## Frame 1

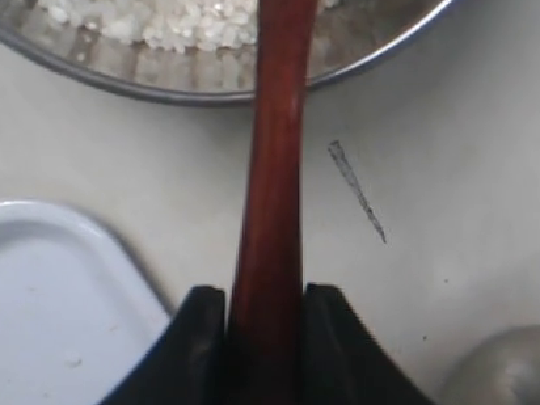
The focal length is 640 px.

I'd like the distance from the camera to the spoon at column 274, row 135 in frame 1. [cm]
9.9
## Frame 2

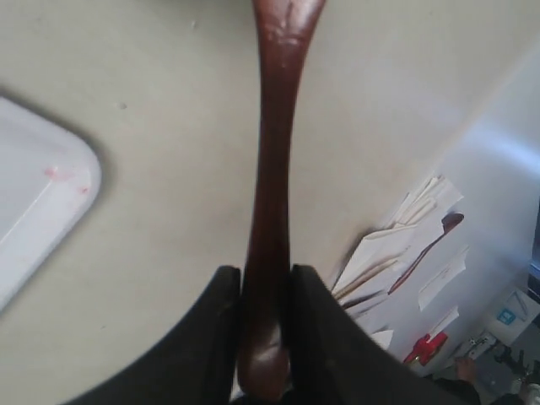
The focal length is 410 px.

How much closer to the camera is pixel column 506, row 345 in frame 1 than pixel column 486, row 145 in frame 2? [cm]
30.8
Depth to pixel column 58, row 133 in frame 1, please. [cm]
19.1
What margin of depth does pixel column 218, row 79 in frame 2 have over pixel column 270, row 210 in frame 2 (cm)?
11.9
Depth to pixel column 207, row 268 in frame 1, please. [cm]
21.5
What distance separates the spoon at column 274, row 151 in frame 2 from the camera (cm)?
9.9
